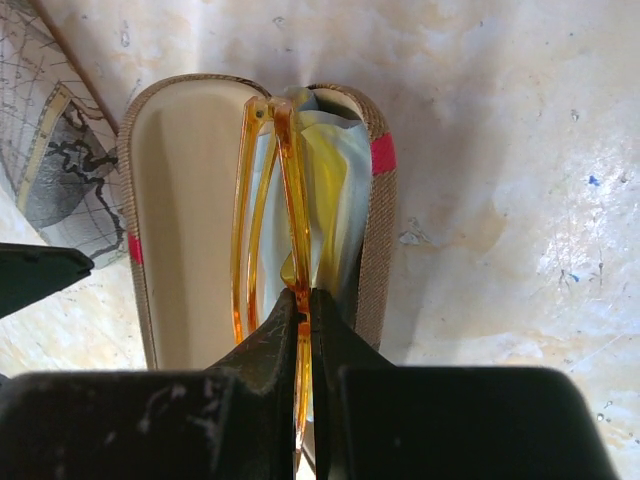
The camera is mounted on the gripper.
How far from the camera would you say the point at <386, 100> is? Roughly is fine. Roughly 14 cm from the viewpoint.
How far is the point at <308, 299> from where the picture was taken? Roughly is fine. Maybe 13 cm.
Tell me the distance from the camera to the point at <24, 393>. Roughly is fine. That's 3 cm.
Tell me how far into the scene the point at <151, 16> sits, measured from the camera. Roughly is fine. The point at <151, 16> sits about 17 cm away.
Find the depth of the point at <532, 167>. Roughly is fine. About 13 cm.
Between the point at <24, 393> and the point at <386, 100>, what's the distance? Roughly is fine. It comes to 13 cm.
